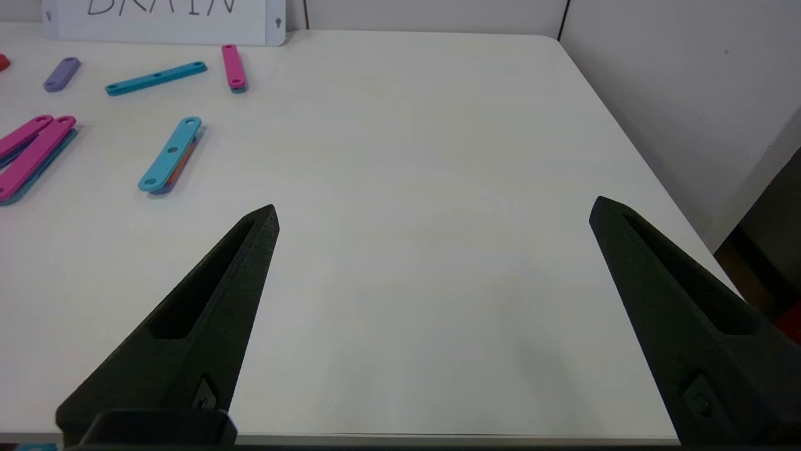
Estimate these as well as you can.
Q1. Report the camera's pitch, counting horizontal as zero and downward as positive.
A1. About 43°.

